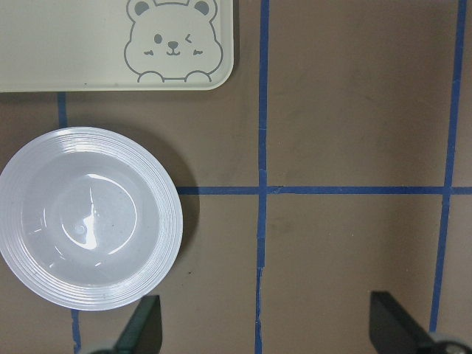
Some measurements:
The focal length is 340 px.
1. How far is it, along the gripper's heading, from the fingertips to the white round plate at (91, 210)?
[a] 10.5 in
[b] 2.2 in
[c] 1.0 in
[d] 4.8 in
a
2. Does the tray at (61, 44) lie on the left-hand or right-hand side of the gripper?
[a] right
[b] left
b
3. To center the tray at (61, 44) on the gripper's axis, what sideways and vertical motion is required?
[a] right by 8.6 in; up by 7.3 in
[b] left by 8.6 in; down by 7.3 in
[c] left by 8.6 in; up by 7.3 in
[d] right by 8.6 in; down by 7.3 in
c
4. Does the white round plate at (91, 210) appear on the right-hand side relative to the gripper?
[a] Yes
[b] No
b
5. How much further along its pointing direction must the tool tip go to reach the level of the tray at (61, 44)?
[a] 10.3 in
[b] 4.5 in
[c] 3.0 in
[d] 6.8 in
a
